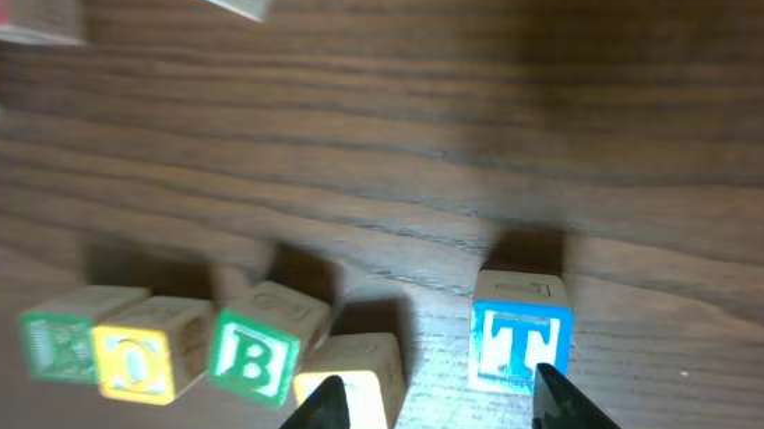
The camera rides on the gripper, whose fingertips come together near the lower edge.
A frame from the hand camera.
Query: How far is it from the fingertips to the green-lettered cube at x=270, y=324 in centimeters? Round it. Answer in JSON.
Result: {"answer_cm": 8}
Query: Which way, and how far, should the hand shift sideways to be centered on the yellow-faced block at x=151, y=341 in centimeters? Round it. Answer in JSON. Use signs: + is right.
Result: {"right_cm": -10}
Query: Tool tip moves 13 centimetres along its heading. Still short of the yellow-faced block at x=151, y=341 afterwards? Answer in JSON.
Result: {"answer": false}
